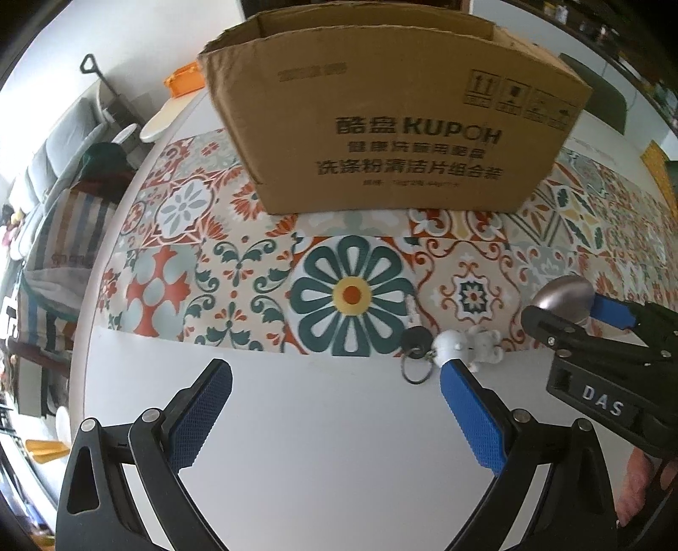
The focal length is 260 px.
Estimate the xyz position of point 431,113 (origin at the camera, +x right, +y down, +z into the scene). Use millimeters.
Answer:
(53, -97, 114)

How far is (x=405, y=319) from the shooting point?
17.4 centimetres

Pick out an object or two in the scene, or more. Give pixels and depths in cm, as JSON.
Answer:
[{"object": "white bear keychain", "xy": [466, 344], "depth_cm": 13.6}, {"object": "patterned tile mat", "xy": [237, 262], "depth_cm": 20.3}, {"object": "white table", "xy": [318, 444], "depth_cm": 14.8}, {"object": "open cardboard box", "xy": [390, 127], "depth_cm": 12.7}]

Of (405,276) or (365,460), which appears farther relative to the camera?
(405,276)

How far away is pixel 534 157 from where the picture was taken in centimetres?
12.7

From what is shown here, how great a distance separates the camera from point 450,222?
200 millimetres

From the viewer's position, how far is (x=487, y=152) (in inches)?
5.30

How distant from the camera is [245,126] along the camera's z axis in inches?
4.86

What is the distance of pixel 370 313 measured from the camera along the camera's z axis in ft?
0.584

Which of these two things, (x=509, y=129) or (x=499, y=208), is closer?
(x=509, y=129)

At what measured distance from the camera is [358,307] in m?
0.180

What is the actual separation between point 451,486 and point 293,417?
4.83 inches

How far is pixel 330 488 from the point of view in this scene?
135 millimetres

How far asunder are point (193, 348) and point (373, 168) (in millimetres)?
188

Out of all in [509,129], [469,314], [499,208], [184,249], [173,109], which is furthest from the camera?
[173,109]

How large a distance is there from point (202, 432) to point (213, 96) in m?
0.160

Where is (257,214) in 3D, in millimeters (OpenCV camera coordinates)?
(-71, -66, 220)

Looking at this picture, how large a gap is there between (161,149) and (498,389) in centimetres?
50.7
